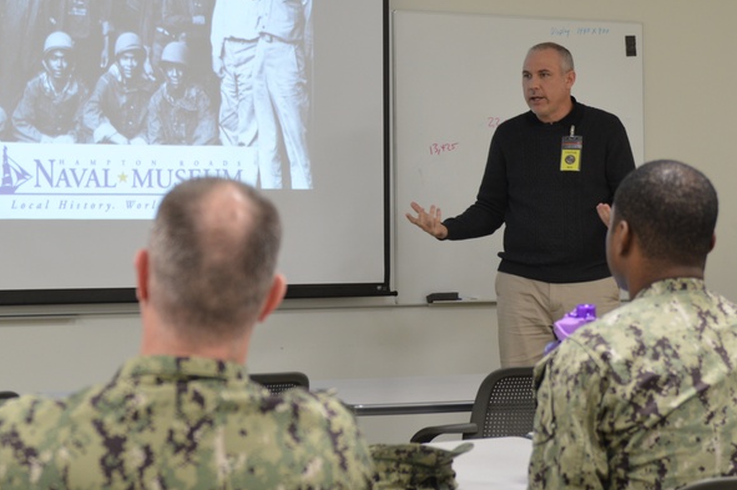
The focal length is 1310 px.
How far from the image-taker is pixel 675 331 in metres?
2.35

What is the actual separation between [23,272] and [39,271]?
0.07 metres

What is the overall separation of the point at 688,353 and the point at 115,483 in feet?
3.65

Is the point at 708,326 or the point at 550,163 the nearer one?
the point at 708,326

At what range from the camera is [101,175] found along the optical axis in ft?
18.4

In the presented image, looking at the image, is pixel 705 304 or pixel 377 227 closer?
pixel 705 304

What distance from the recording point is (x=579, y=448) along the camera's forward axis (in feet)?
7.44

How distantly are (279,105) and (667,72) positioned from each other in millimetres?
2169

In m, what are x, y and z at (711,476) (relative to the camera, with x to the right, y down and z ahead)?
(0.59, 0.40, 2.30)

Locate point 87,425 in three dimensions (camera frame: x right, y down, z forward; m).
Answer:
(-0.36, 0.23, 1.68)

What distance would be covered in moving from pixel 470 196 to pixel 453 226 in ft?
2.33

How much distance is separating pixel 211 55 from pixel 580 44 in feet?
6.37

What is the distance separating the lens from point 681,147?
6.88 metres

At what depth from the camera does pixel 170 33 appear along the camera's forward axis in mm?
5750

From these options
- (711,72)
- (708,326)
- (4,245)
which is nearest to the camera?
(708,326)

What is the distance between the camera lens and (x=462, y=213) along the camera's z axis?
19.4 feet

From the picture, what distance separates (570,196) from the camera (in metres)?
5.58

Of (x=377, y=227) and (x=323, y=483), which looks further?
(x=377, y=227)

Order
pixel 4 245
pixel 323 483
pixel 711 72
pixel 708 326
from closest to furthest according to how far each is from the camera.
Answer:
pixel 323 483 → pixel 708 326 → pixel 4 245 → pixel 711 72

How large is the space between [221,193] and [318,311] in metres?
4.26

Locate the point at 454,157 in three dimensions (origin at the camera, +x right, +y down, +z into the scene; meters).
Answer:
(0.41, -0.42, 6.31)

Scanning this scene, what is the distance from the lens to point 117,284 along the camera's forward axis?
5662 millimetres

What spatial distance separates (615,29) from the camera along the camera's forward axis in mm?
6677
